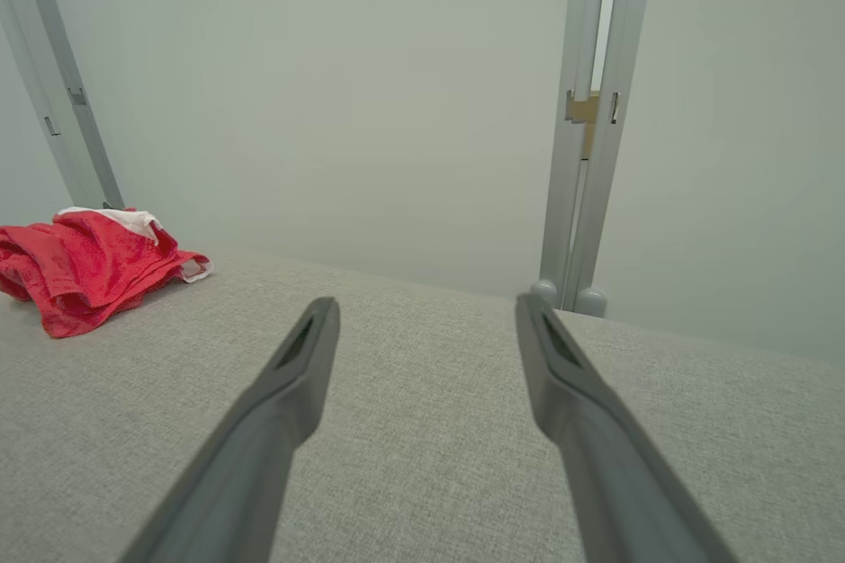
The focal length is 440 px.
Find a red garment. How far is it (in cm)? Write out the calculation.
Location: (84, 264)
Edge pixels: (2, 290), (177, 244)
Size in pixels = sqrt((177 - 2)**2 + (290 - 244)**2) = 181 px
Actual size ~ 15.9 cm
Distance = focal length * actual size / size in pixels = 440 * 15.9 / 181 = 38.7 cm
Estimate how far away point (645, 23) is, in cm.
47.3
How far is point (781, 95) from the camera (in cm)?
44.8
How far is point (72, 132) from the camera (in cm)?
89.3
